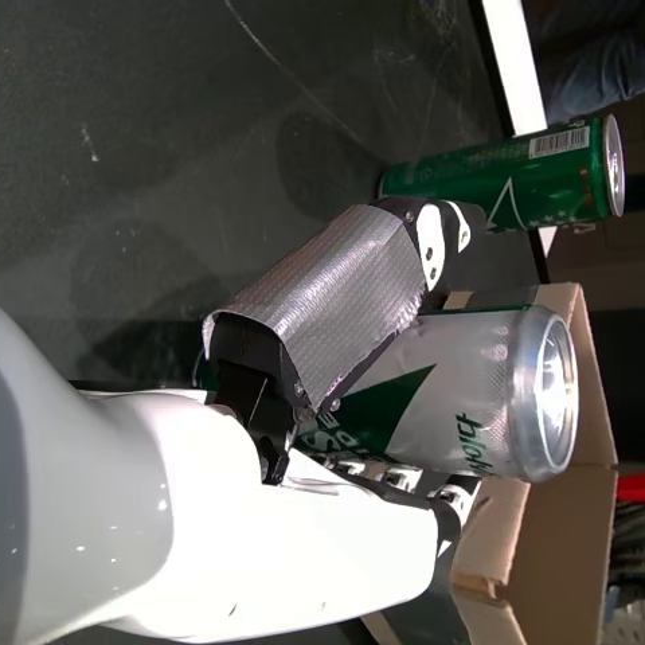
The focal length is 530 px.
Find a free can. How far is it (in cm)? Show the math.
Position in the image: (504, 176)
Endpoints: (493, 143), (513, 229)
Size in the image = √((513 − 493)² + (229 − 143)²) = 88 px
Physical size ≈ 4.6 cm
Depth = focal length × physical size ÷ size in the image = 530 × 4.6 ÷ 88 = 27.7 cm
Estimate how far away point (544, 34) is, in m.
1.393
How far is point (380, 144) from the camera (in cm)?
31.8
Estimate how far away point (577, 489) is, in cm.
43.1
